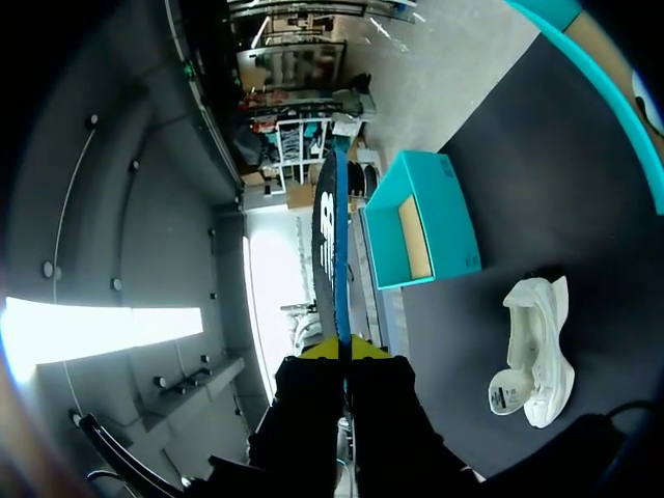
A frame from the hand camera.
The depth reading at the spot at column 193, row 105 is 7 ft.
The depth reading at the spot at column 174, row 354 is 7 ft.
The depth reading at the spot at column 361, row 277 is 5 ft.
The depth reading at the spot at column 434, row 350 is 2 ft.
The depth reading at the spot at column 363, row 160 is 9 ft.
